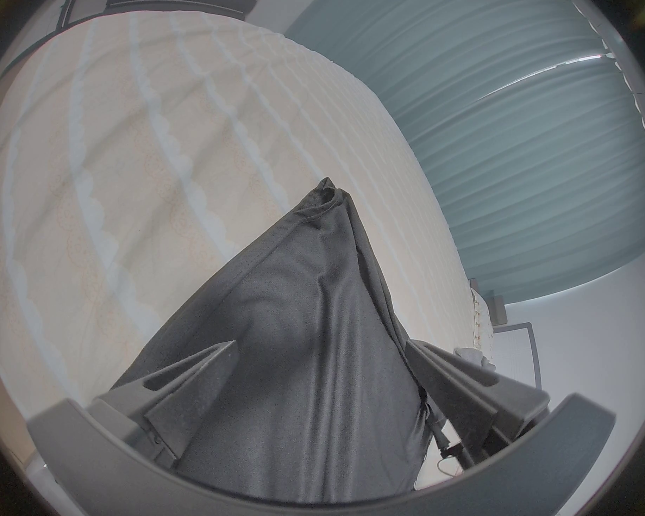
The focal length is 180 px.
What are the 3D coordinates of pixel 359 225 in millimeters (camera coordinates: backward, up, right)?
(-222, 41, 46)

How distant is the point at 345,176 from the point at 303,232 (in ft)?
0.48

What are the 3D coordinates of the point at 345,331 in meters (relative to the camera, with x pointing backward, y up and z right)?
(-0.170, -0.072, 0.022)

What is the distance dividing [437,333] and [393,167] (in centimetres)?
46.7

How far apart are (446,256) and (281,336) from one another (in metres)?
0.78

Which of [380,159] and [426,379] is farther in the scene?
[380,159]

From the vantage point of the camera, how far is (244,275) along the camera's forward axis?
131 mm

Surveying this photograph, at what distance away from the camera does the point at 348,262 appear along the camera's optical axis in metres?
0.19

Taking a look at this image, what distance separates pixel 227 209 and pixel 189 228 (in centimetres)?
3.4

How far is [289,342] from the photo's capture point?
0.456 ft

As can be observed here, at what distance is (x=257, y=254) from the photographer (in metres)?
0.14

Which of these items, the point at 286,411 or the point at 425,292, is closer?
the point at 286,411

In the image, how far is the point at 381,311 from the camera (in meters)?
0.23

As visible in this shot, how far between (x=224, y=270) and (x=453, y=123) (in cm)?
157.0

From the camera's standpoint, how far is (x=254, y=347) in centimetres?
12.0

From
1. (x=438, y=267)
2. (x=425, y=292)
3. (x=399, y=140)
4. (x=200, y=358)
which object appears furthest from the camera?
(x=399, y=140)

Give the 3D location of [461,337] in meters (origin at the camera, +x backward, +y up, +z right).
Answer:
(-0.595, -0.323, 0.560)

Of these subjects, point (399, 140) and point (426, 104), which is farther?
point (426, 104)

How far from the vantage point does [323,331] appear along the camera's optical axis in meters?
0.16

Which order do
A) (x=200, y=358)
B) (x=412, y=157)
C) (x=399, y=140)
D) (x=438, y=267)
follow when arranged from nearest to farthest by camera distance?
(x=200, y=358) → (x=438, y=267) → (x=399, y=140) → (x=412, y=157)

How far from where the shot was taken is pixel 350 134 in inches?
13.39

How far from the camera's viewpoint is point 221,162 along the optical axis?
0.14 m

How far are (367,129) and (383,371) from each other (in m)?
0.56
